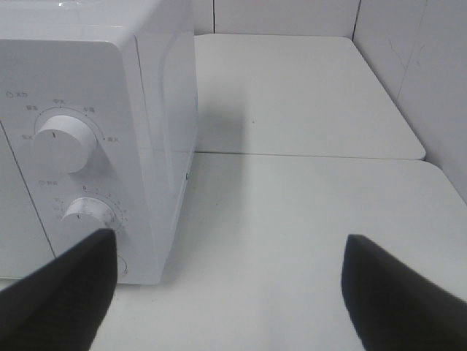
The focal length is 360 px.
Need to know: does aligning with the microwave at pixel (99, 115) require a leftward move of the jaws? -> yes
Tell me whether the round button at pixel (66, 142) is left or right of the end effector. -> left
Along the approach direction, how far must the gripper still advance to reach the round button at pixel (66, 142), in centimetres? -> 13.3 centimetres
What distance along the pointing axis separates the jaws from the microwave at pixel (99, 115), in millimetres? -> 145 millimetres
